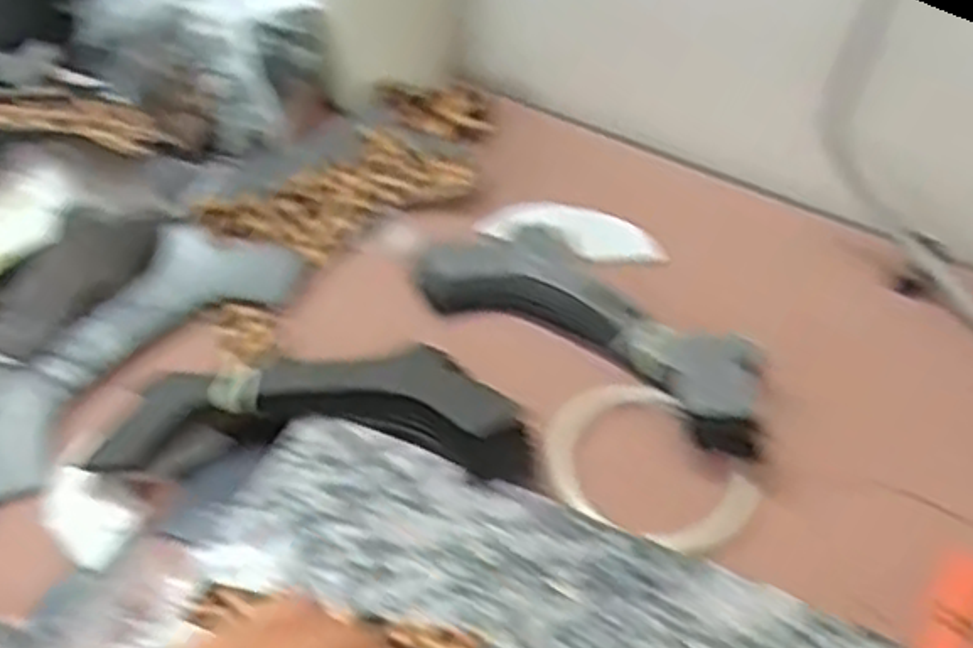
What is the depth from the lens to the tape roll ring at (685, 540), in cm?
46.6
